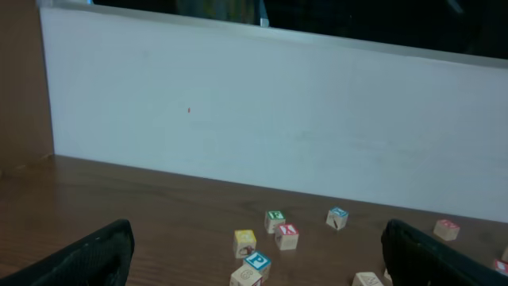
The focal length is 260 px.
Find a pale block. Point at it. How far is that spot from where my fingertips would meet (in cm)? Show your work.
Where the fingertips would meet: pixel (253, 234), depth: about 9.5 cm
Pale block: pixel (244, 243), depth: about 39.6 cm
Ahead = object depth - fingertip depth = 39.6 - 9.5 = 30.1 cm
Right of the fingertips: about -1.7 cm
Down from the fingertips: about 12.0 cm
Straight-line distance = sqrt(ahead^2 + right^2 + down^2) = sqrt(30.1^2 + (-1.7)^2 + 12.0^2) = 32.4 cm
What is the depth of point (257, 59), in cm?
57.8
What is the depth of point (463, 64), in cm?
55.5
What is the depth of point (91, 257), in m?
0.076
